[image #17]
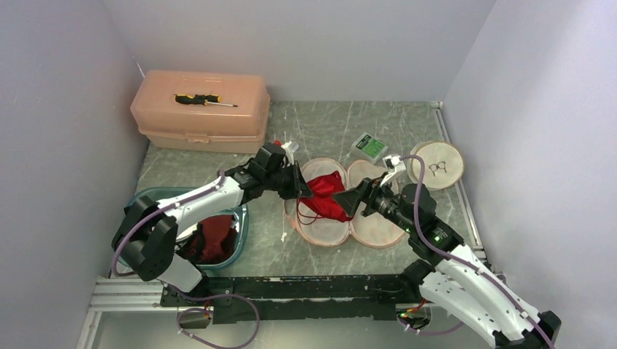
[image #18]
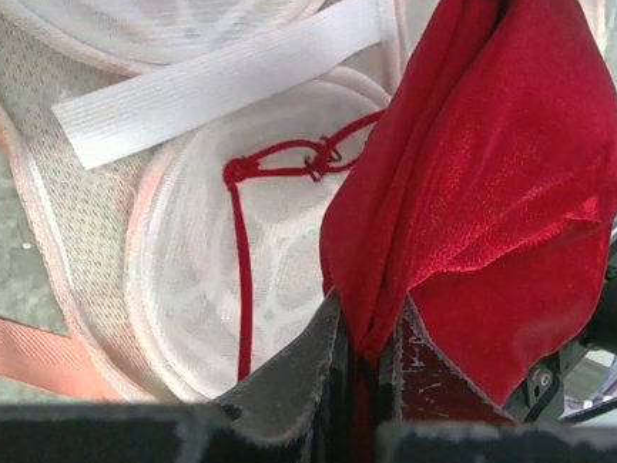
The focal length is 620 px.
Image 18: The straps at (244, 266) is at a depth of 27.2 cm.
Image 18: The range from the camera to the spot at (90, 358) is 24.6 cm.
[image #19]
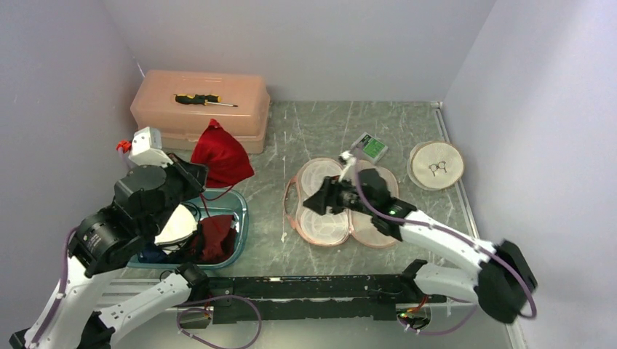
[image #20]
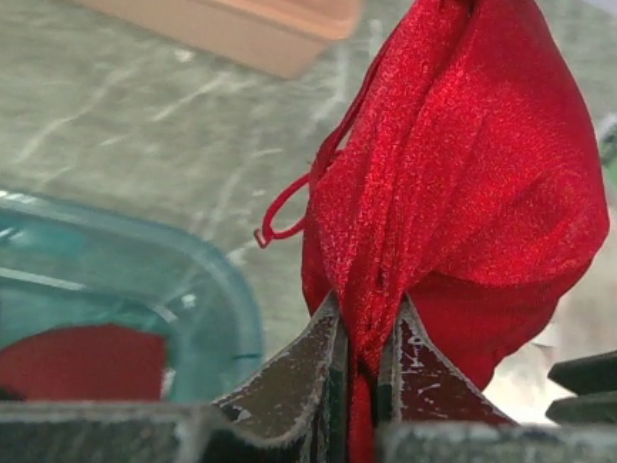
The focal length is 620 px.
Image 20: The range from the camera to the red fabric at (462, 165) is 13.0 cm.
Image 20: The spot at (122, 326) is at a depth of 45.7 cm.
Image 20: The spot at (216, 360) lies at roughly 43.1 cm from the camera.
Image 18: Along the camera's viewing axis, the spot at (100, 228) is 23.6 cm out.
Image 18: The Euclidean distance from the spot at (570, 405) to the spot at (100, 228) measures 41.4 cm.
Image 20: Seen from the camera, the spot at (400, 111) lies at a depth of 12.9 cm.
